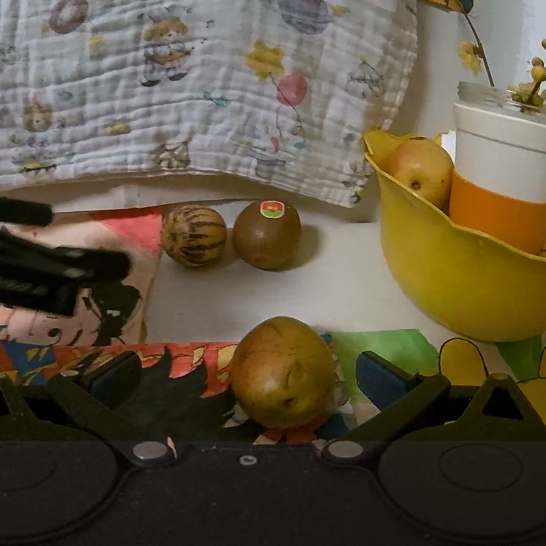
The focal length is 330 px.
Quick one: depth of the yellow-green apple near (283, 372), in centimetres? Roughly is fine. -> about 14 centimetres
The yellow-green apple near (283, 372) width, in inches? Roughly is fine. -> about 2 inches
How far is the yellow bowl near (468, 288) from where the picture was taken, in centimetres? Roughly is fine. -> about 16 centimetres
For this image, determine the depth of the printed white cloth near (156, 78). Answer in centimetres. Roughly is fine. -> about 21 centimetres
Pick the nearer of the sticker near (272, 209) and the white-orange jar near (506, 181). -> the white-orange jar
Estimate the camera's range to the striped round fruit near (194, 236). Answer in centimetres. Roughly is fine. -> about 25 centimetres
